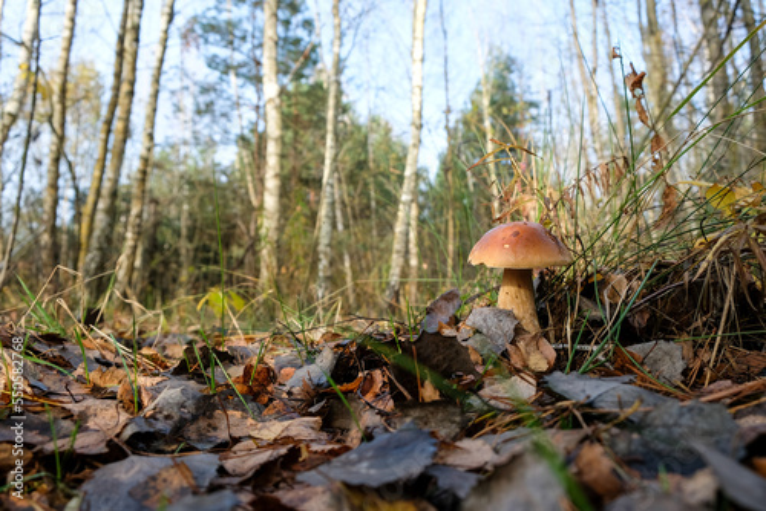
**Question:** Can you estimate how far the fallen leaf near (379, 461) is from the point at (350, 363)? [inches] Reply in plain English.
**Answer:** Approximately 7.3 inches.

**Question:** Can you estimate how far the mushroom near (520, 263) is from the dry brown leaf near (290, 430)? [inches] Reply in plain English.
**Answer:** Approximately 9.2 inches.

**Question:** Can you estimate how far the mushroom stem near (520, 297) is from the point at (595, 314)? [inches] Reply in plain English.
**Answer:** Approximately 2.7 inches.

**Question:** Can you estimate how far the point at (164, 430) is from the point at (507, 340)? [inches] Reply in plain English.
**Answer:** Approximately 11.1 inches.

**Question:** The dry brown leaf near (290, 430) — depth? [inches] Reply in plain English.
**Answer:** Depth: 15.4 inches.

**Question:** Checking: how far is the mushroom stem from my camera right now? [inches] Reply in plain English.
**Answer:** Its depth is about 19.9 inches.

